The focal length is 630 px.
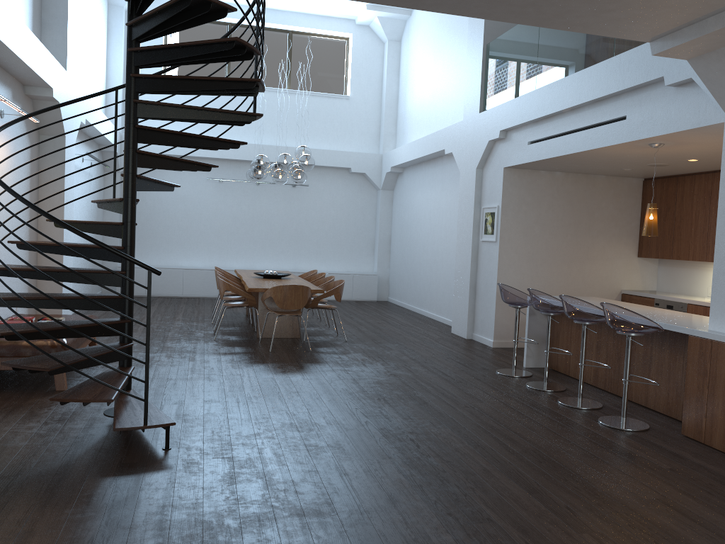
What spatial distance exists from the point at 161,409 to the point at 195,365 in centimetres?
170

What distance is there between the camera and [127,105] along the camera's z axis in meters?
4.75

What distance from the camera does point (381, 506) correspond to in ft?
11.3

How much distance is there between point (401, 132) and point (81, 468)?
11.3 meters

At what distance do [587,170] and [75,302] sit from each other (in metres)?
6.66

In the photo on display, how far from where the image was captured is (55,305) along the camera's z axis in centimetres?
456

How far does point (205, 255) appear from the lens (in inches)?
542

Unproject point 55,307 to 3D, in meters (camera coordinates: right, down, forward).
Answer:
(-2.23, 0.25, 4.57)

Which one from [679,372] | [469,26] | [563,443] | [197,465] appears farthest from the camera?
[469,26]

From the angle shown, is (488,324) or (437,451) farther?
(488,324)

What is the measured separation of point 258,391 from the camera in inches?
227

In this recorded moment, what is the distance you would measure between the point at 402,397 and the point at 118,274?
2900 millimetres

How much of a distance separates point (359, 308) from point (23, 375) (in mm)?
7521

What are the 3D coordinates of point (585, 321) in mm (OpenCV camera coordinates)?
(2016, 444, 5667)

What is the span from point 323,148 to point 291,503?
1158 cm

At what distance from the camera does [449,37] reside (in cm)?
1133

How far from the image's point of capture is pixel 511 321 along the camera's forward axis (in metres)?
8.84

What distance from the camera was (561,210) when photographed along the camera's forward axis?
351 inches

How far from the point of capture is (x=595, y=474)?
13.3 feet

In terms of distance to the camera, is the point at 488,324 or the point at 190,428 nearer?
the point at 190,428

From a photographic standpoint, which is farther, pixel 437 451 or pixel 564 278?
pixel 564 278

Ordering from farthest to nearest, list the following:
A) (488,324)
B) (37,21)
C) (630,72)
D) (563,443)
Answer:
(488,324)
(37,21)
(630,72)
(563,443)

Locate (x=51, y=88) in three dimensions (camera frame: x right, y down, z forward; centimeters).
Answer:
(-357, -210, 720)
